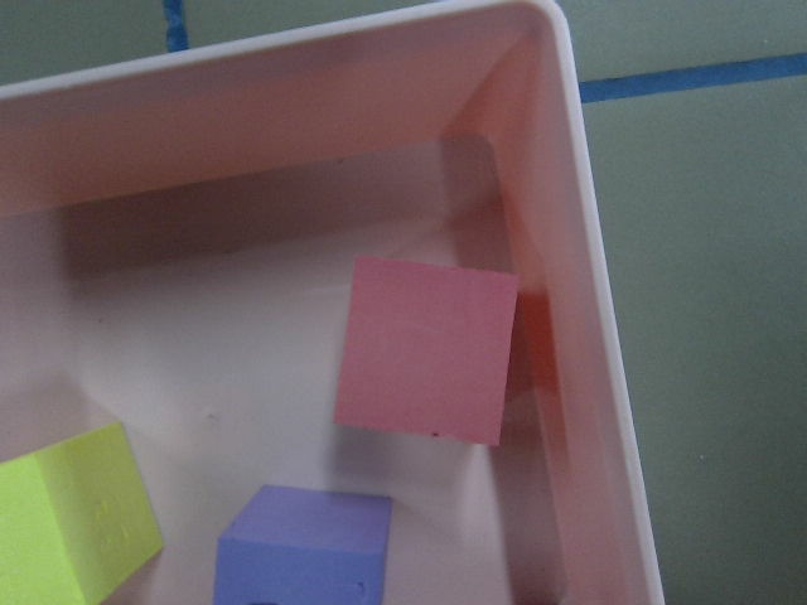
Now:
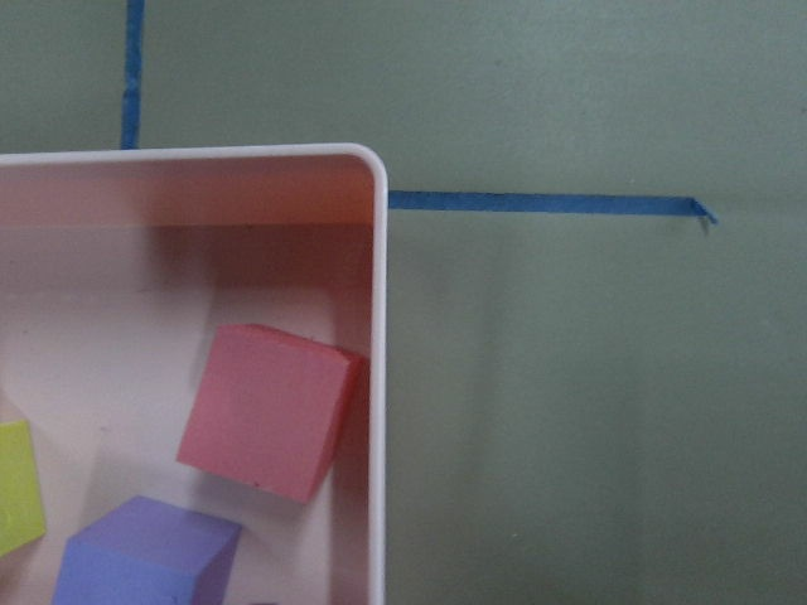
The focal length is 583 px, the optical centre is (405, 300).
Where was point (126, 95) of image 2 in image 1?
[170, 34]
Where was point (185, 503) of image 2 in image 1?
[321, 485]
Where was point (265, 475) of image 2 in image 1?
[444, 422]
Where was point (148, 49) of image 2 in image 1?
out of view
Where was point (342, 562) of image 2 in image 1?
[512, 519]
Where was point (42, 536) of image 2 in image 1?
[161, 550]
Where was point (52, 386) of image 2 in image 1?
[142, 377]
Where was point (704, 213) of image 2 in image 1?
out of view
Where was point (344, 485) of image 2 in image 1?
[500, 433]
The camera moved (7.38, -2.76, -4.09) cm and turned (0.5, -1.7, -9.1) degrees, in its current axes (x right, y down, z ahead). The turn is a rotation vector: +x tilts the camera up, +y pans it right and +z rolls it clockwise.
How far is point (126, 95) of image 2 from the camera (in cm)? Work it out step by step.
In image 1: (170, 34)
Lens distortion: small
With the camera's turn undone = (170, 34) rotated by (-0.5, 1.7, 9.1) degrees = (234, 11)
Parallax in x = 234 - 126 = 108 px
Pixels from centre = 234 - 405 = -171 px
Depth = (focal length * move right - pixels from centre * move ahead) / parallax = (583 * 7.38 - (-171) * (-4.09)) / 108 = (4302.54 - 699.39) / 108 = 3603.15 / 108 = 33.4 cm
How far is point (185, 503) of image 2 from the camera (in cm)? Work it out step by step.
In image 1: (321, 485)
Lens distortion: small
With the camera's turn undone = (321, 485) rotated by (-0.5, 1.7, 9.1) degrees = (310, 476)
Parallax in x = 310 - 185 = 125 px
Pixels from centre = 310 - 405 = -95 px
Depth = (focal length * move right - pixels from centre * move ahead) / parallax = (583 * 7.38 - (-95) * (-4.09)) / 125 = (4302.54 - 388.55) / 125 = 3913.99 / 125 = 31.3 cm
